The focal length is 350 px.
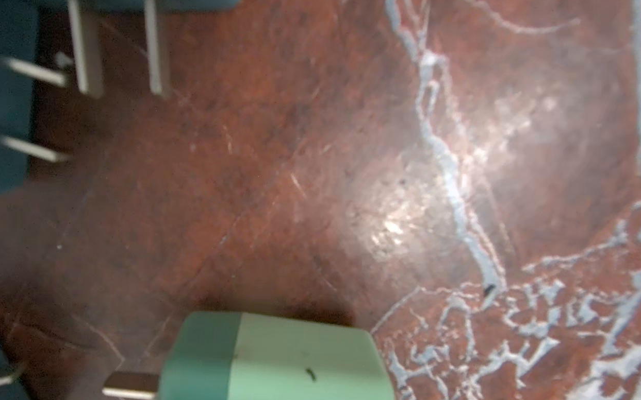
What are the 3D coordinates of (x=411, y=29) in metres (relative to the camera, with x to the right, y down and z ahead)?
(0.018, -0.032, 0.078)

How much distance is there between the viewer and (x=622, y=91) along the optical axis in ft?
0.282

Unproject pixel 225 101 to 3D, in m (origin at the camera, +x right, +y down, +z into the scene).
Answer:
(-0.021, -0.020, 0.076)

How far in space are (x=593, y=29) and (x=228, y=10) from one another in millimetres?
74

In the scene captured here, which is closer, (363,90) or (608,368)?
(363,90)

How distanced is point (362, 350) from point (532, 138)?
58mm

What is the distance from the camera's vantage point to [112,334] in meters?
0.084

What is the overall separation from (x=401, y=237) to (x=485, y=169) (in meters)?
0.023

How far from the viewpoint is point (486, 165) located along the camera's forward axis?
8.6cm

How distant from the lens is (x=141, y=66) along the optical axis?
2.87 inches

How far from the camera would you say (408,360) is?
0.095 meters

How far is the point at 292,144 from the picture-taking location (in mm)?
80

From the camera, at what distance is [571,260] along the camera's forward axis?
3.67 inches

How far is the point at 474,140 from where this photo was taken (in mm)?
85

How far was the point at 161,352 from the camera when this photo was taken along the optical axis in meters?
0.087

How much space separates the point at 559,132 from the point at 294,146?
2.28 inches

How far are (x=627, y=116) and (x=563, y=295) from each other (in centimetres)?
4.0

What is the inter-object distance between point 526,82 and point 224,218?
0.071 m

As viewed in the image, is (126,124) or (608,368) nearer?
(126,124)

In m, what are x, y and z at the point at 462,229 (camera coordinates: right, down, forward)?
(0.033, 0.007, 0.089)
